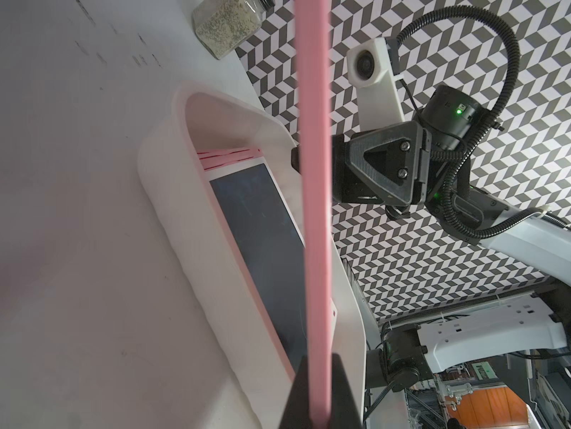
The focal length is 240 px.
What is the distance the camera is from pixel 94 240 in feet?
0.553

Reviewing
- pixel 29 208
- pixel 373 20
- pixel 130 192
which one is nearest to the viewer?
pixel 29 208

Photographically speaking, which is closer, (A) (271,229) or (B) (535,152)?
(A) (271,229)

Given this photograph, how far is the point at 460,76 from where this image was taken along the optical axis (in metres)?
0.485

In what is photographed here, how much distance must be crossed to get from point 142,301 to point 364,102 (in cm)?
25.1

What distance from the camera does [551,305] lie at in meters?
0.316

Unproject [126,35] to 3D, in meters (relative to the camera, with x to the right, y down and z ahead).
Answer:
(-0.162, -0.170, 0.262)

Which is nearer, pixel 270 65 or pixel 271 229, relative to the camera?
pixel 271 229

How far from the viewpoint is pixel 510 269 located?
25.51 inches

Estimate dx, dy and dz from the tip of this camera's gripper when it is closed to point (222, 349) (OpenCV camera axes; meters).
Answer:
(-0.064, 0.064, 0.129)

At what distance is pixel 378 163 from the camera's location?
20.7cm

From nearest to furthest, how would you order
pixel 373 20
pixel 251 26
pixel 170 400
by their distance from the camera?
pixel 170 400
pixel 251 26
pixel 373 20

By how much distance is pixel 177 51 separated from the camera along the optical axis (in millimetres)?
333

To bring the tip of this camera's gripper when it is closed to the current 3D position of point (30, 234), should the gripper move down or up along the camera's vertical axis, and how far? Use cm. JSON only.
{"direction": "up", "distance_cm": 4.4}

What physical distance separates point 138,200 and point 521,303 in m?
0.522

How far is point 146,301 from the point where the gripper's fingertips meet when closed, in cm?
14.1

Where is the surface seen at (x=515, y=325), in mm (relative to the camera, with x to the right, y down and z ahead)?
(333, 150, 321)

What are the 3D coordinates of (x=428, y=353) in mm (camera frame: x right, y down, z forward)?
(229, 208, 363)

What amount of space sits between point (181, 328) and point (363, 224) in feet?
1.954

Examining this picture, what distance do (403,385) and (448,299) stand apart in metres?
0.494

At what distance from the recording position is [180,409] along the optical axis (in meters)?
0.174

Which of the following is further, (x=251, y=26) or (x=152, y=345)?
(x=251, y=26)

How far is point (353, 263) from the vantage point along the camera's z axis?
0.758 meters

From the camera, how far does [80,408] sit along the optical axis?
132mm

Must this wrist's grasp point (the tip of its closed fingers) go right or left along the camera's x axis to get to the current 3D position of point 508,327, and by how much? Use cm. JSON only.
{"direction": "right", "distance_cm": 32.0}

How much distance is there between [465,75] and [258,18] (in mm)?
423

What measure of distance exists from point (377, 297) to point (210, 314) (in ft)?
2.364
